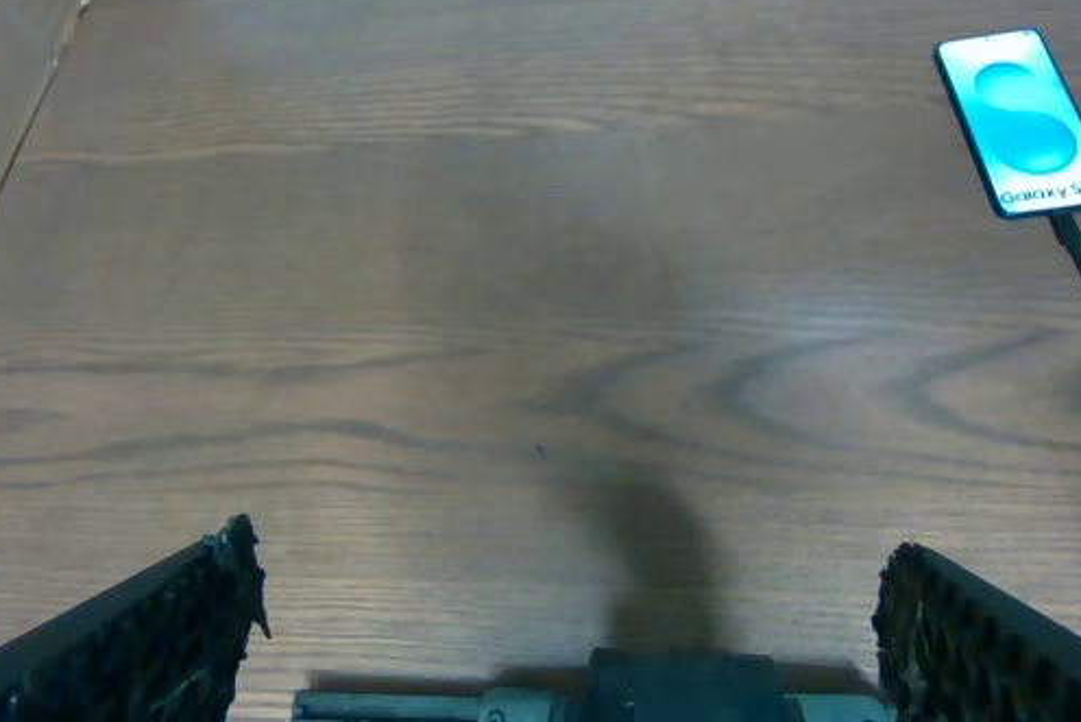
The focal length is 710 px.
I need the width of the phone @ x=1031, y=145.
To fit around the phone @ x=1031, y=145, the fingers should spread 8.2 centimetres.

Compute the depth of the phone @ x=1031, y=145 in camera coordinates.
Looking through the camera, the phone @ x=1031, y=145 is about 48.2 centimetres away.

